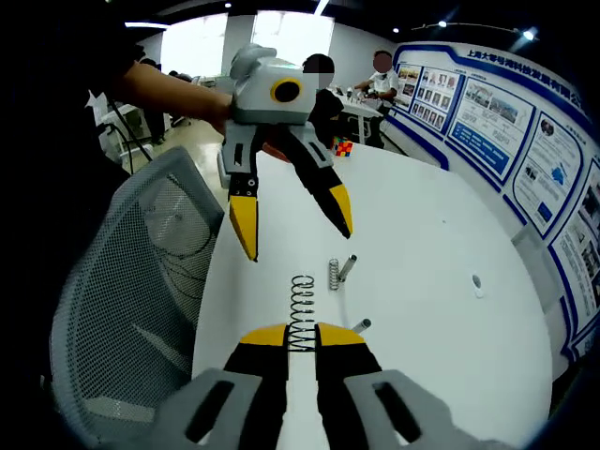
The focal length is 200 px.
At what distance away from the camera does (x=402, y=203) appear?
50.5 centimetres

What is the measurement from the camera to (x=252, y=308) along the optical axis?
0.832 ft

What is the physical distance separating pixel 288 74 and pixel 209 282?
282mm

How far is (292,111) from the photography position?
164 mm

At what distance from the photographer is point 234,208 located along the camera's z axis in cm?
14.4

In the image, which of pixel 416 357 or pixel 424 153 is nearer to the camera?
pixel 416 357

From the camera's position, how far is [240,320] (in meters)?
0.238

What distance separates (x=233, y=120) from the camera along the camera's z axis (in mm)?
160

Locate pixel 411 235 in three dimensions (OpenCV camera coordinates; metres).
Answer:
(0.253, 0.009, 0.415)

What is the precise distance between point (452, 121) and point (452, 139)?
28.0 centimetres

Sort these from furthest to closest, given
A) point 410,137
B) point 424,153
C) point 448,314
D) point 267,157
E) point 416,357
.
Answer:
point 410,137 → point 424,153 → point 267,157 → point 448,314 → point 416,357

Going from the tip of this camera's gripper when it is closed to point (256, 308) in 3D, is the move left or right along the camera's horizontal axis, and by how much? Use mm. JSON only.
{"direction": "left", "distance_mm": 69}

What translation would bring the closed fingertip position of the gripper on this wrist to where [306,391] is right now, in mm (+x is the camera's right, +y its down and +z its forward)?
(0, 134, 59)

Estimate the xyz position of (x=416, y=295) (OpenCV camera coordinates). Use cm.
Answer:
(20.7, 11.6, 30.4)

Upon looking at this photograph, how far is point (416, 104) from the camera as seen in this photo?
2.572m

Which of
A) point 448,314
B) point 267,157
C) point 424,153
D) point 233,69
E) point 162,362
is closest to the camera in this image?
point 233,69

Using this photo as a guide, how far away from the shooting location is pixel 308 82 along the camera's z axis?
138 millimetres

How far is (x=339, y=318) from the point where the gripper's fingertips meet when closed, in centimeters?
15.8

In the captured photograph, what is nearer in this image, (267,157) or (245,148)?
(245,148)

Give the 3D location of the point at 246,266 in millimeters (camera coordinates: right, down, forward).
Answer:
(-90, 55, 299)

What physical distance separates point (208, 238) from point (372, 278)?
0.306 meters

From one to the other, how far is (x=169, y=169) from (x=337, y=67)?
187.73 inches

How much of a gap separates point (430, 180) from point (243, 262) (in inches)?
31.39

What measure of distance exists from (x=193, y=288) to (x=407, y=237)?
447mm

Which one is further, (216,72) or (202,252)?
(216,72)

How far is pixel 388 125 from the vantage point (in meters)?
3.609

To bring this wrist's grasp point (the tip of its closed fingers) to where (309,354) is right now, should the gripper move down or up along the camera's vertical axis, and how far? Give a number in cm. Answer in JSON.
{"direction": "down", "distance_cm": 9.7}
